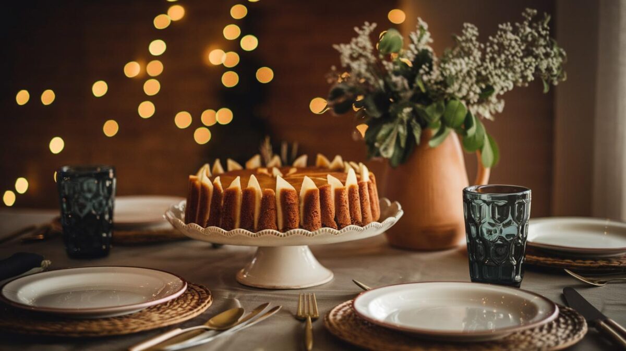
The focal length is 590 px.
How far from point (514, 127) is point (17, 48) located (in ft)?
9.81

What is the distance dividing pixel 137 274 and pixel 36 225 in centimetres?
93

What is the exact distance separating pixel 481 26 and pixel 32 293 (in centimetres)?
225

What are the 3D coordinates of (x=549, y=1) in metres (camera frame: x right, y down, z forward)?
(0.98, -0.72, 2.44)

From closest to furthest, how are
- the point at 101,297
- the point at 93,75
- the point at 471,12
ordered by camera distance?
the point at 101,297 < the point at 471,12 < the point at 93,75

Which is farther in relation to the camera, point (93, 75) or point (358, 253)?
point (93, 75)

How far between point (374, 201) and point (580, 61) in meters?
1.47

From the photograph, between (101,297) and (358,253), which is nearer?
(101,297)

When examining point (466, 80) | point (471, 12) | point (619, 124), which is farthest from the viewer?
point (471, 12)

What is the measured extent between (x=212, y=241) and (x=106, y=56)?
9.29ft

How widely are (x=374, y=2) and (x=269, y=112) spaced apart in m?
0.85

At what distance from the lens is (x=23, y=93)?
3693mm

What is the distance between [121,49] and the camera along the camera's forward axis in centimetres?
359

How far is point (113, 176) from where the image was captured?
55.7 inches

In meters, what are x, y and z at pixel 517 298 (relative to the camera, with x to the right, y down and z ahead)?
(0.29, 0.18, 0.84)

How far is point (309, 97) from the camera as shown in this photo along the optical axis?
3379 mm

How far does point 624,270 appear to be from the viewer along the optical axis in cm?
113

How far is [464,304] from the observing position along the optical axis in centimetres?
87

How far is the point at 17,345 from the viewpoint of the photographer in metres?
0.79

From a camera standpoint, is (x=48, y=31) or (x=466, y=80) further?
(x=48, y=31)

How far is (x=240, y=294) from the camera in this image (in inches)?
41.9

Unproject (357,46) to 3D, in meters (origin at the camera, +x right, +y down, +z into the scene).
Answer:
(0.11, -0.32, 1.44)

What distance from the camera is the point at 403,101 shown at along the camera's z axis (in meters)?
1.33
